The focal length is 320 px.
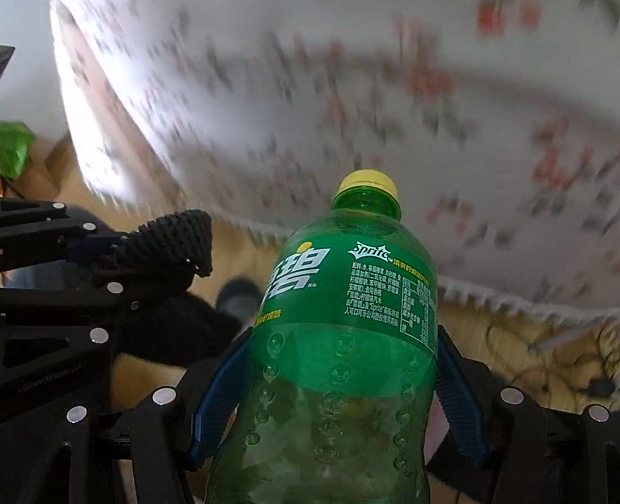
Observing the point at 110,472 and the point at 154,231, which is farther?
the point at 154,231

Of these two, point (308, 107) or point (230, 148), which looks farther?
point (230, 148)

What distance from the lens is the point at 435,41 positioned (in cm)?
12.9

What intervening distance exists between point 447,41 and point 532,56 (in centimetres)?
4.4

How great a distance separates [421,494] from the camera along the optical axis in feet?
0.206

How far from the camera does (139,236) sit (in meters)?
0.139

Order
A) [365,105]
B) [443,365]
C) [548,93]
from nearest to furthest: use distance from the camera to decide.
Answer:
[443,365], [548,93], [365,105]

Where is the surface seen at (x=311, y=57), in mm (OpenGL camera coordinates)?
(-1, 123, -178)

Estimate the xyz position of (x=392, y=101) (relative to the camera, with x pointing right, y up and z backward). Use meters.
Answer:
(0.049, 0.093, -0.179)

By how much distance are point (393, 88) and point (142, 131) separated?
0.367 meters

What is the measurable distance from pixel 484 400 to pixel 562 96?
0.149 metres

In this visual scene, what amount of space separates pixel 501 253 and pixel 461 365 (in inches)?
7.83

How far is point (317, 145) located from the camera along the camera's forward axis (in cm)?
25.0

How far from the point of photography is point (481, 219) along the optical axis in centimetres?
22.1

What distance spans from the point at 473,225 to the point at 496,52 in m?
0.146

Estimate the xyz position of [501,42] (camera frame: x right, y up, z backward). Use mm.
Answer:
(88, 101, -109)

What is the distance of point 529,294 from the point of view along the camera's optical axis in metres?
0.267

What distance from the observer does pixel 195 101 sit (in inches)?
10.85

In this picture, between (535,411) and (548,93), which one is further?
(548,93)

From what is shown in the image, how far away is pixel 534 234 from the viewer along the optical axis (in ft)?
0.655

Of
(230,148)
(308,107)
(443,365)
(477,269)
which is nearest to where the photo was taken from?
(443,365)

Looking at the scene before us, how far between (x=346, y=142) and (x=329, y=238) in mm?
156

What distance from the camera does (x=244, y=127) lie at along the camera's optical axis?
0.276m
